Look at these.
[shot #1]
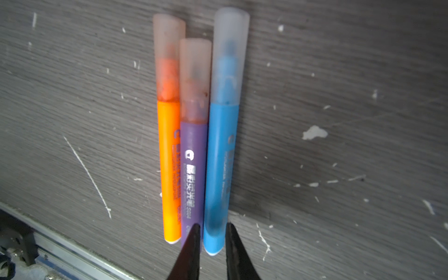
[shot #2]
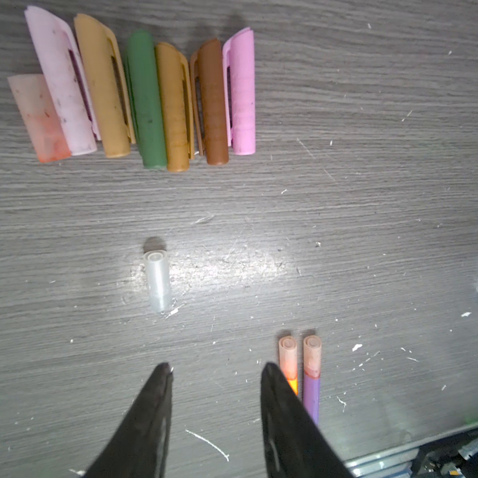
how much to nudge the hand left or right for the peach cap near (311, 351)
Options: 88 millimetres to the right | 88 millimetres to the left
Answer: 88 millimetres to the right
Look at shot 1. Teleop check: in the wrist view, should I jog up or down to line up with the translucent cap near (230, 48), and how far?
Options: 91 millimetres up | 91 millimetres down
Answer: 91 millimetres up
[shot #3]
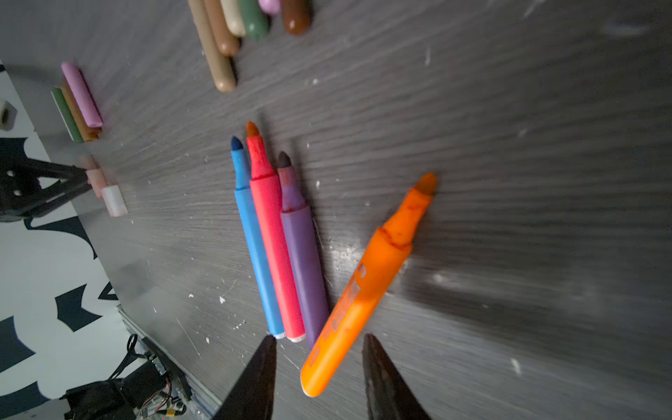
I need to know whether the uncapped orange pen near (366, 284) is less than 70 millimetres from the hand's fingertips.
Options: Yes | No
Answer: Yes
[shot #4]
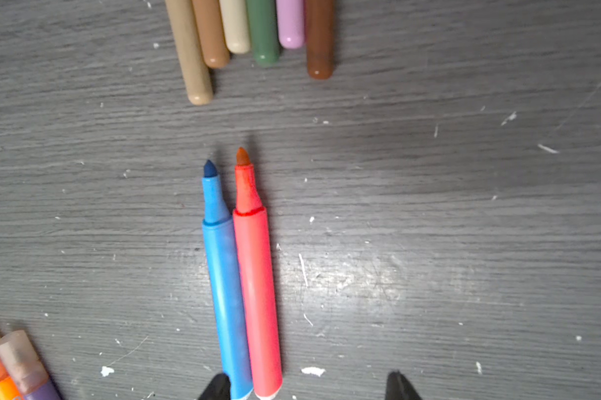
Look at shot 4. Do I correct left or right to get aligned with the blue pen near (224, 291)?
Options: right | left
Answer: left
